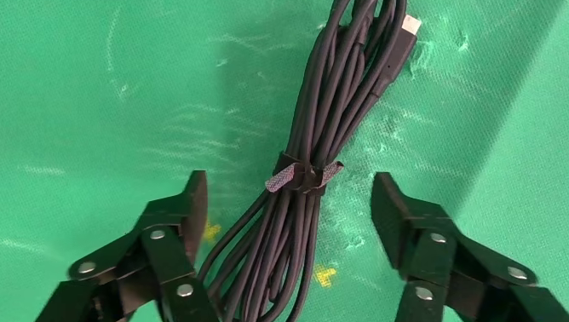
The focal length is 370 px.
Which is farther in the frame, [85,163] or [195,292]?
[85,163]

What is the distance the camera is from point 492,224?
18.0cm

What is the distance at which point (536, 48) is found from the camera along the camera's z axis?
0.167m

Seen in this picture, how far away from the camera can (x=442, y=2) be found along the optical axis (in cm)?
16.3

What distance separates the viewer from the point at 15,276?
0.176 m

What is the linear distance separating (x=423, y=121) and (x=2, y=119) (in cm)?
19.2

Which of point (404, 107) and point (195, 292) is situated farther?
point (404, 107)

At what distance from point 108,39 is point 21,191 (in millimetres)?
83

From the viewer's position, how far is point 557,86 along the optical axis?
170mm

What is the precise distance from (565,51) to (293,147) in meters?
0.128

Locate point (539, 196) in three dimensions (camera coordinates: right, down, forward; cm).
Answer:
(12.1, 1.7, 17.8)

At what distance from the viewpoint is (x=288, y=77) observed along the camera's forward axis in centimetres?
16.6

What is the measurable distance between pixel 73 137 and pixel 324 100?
0.115 metres

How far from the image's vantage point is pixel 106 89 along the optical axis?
0.536 ft

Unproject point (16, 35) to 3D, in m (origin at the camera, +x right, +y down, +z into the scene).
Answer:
(-0.118, -0.055, 0.158)

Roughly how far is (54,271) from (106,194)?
0.160 ft

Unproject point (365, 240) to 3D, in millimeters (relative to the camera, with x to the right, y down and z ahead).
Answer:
(39, 38, 179)

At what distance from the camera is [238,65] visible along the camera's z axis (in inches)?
6.46

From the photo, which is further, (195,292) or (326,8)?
(326,8)

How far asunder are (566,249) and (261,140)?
158 millimetres

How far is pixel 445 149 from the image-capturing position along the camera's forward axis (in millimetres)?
173
